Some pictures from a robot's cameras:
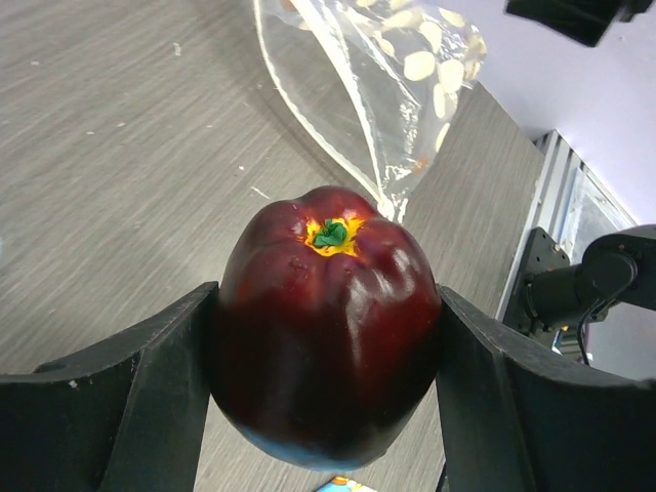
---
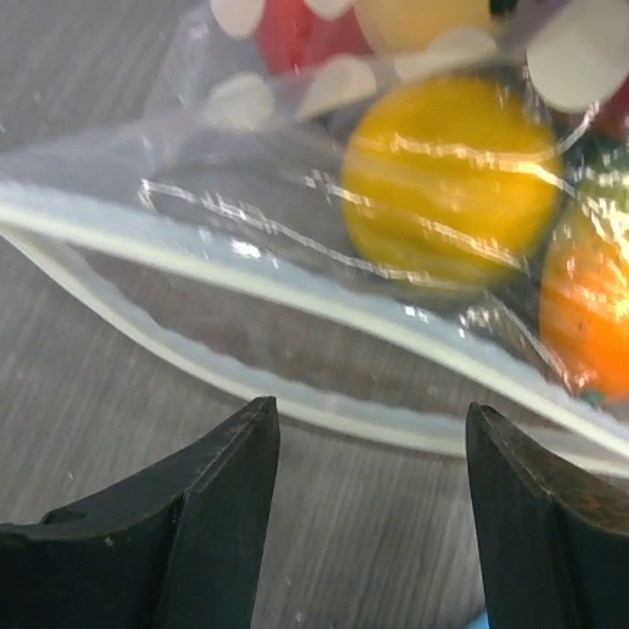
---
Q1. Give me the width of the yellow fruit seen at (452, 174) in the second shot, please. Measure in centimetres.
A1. 6.6

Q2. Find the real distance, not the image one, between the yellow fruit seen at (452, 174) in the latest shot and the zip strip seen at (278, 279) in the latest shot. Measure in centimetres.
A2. 6.4

